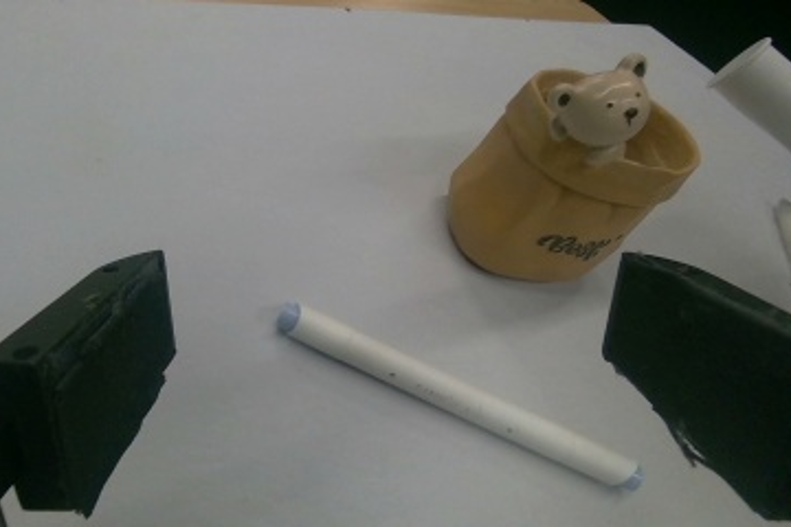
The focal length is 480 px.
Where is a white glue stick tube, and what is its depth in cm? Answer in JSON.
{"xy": [767, 91], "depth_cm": 20.5}
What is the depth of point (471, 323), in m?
0.210
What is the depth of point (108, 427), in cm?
7.1
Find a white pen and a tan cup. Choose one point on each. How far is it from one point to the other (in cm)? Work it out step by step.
White pen: at (455, 394), depth ≈ 17.7 cm
Tan cup: at (563, 192), depth ≈ 18.8 cm
Offset in the image plane ≈ 9.0 cm
Depth offset = 18.8 - 17.7 = 1.1 cm
Straight-line distance = √(offset in the image plane² + depth offset²) = √(9.0² + 1.1²) = 9.1 cm
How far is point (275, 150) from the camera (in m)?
0.249
